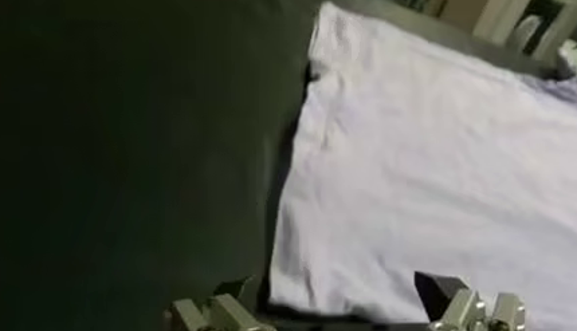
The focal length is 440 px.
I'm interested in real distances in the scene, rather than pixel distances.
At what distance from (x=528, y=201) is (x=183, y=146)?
0.919ft

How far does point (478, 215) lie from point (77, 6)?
41.4cm

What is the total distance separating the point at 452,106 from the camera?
1.447 ft

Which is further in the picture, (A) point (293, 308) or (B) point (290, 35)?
(B) point (290, 35)

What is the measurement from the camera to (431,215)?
0.31 meters

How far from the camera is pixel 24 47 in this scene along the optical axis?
0.37 m

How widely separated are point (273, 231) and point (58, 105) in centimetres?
18.2

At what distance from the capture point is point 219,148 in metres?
0.33

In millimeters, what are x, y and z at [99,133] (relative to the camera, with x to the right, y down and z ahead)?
(-130, -22, 315)

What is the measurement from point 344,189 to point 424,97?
0.604ft

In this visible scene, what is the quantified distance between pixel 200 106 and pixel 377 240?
180 mm

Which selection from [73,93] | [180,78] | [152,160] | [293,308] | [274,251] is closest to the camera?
[293,308]

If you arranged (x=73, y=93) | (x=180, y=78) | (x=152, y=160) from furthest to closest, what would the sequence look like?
(x=180, y=78)
(x=73, y=93)
(x=152, y=160)

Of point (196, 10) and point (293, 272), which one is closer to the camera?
point (293, 272)

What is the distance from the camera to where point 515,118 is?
0.46 metres

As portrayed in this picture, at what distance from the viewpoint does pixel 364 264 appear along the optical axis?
26.8cm

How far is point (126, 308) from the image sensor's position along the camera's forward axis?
8.77 inches

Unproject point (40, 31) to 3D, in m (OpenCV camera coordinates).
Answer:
(-0.211, -0.114, 0.395)

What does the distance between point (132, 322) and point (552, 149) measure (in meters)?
0.42

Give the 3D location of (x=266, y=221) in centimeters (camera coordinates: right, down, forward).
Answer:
(-1.4, 3.7, 28.6)

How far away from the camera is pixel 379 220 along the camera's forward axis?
298 mm

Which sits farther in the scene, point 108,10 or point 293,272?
point 108,10

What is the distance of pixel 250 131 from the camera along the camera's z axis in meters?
0.35
